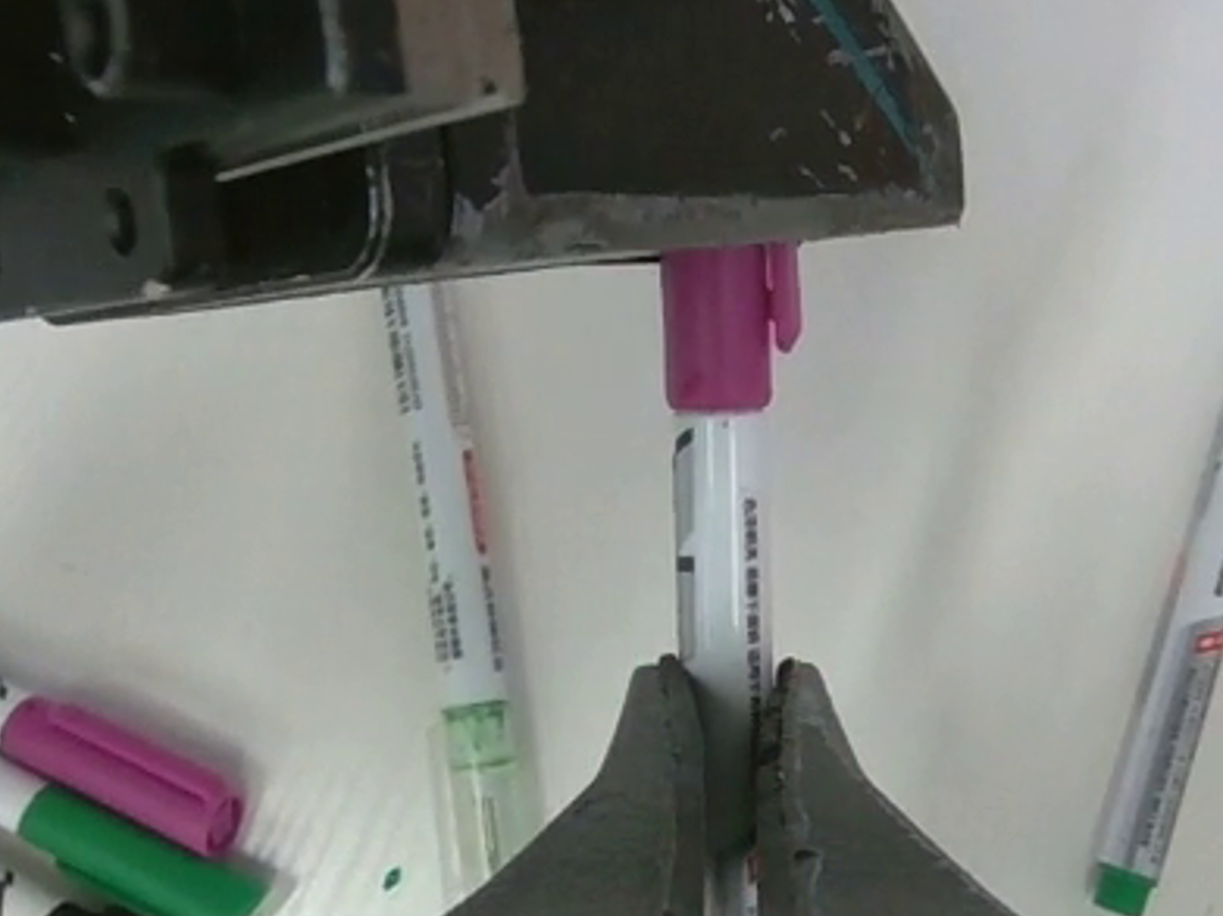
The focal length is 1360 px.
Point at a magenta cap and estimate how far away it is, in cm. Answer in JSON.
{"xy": [129, 773], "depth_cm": 22.6}
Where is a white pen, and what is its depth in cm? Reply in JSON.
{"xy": [1187, 654], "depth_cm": 24.3}
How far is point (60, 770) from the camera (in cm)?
22.5
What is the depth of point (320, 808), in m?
0.236
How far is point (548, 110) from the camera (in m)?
0.099
